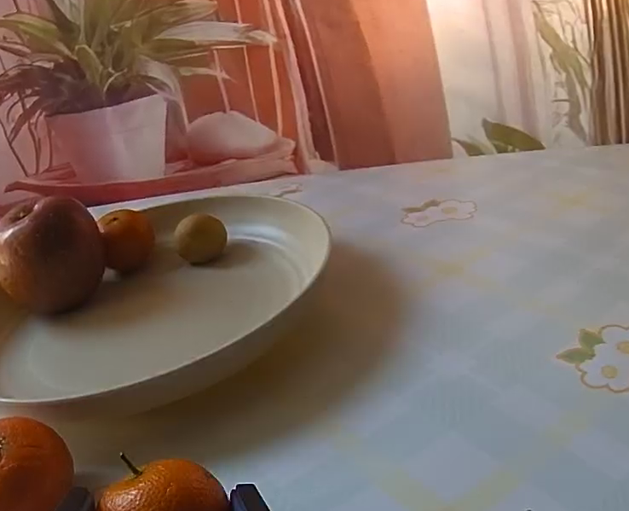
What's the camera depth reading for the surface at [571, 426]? 19.1 centimetres
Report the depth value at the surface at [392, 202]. 39.2 centimetres
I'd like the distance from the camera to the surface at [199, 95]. 58.3 centimetres
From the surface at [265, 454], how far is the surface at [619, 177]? 29.8 centimetres
